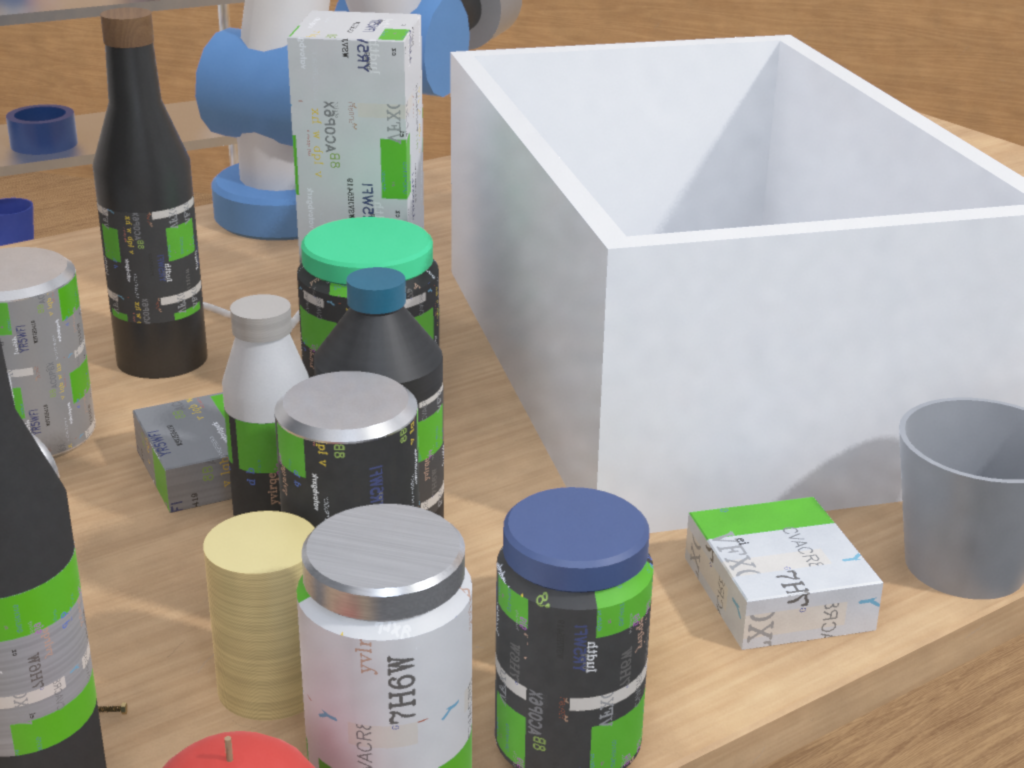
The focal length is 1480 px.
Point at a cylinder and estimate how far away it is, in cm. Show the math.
Pixel: (257, 612)
Opposite edges: (248, 718), (259, 512)
Apparent size = √((259 - 248)² + (718 - 512)²) = 206 px
Actual size ≈ 9.3 cm
Depth = focal length · actual size / apparent size = 1480 · 9.3 / 206 = 66.8 cm
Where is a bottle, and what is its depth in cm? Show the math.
Pixel: (146, 212)
Opposite edges: (96, 198), (192, 187)
Apparent size = √((192 - 96)² + (198 - 187)²) = 97 px
Actual size ≈ 5.9 cm
Depth = focal length · actual size / apparent size = 1480 · 5.9 / 97 = 90.0 cm
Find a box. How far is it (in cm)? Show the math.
Pixel: (782, 572)
Opposite edges: (701, 583), (863, 559)
Apparent size = √((863 - 701)² + (583 - 559)²) = 164 px
Actual size ≈ 8.2 cm
Depth = focal length · actual size / apparent size = 1480 · 8.2 / 164 = 74.0 cm
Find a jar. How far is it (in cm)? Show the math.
Pixel: (386, 640)
Opposite edges: (300, 636), (471, 636)
Apparent size = 471 - 300 = 171 px
Actual size ≈ 6.6 cm
Depth = focal length · actual size / apparent size = 1480 · 6.6 / 171 = 57.1 cm
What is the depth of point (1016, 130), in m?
3.293
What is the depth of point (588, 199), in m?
0.790
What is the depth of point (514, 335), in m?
0.947
